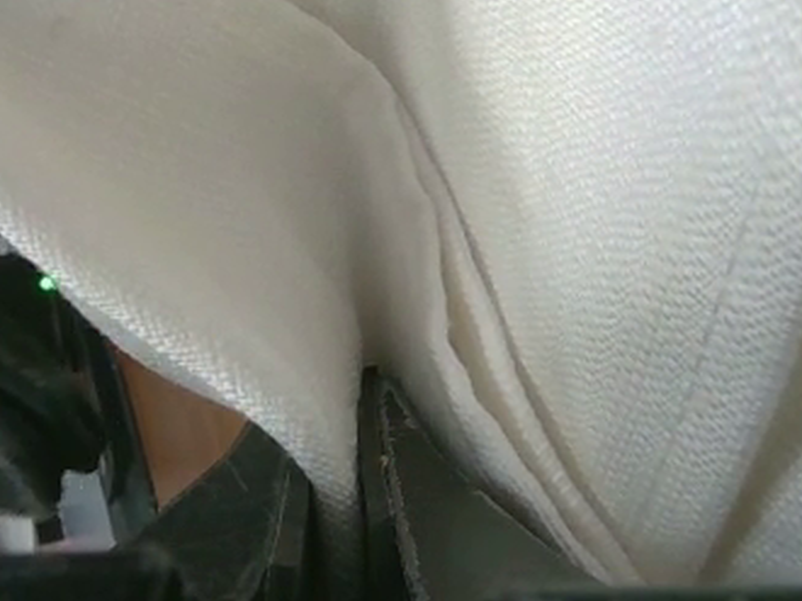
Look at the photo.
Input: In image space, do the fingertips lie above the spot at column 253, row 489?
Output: yes
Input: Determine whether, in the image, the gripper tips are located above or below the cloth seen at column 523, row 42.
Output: below
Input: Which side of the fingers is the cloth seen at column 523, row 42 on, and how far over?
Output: right: 2.0 cm
